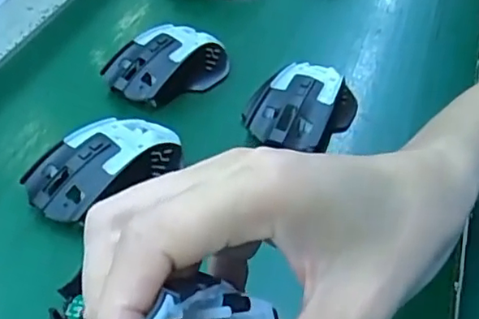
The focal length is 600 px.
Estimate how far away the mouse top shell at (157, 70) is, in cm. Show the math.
Opposite edges: (107, 83), (223, 44)
Physical size ≈ 10.3 cm
Apparent size = √((223 − 107)² + (83 − 44)²) = 122 px
Depth = focal length × physical size / apparent size = 600 × 10.3 / 122 = 50.7 cm
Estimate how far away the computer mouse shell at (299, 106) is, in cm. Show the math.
Opposite edges: (244, 109), (357, 108)
Physical size ≈ 9.1 cm
Apparent size = √((357 − 244)² + (109 − 108)²) = 113 px
Depth = focal length × physical size / apparent size = 600 × 9.1 / 113 = 48.3 cm
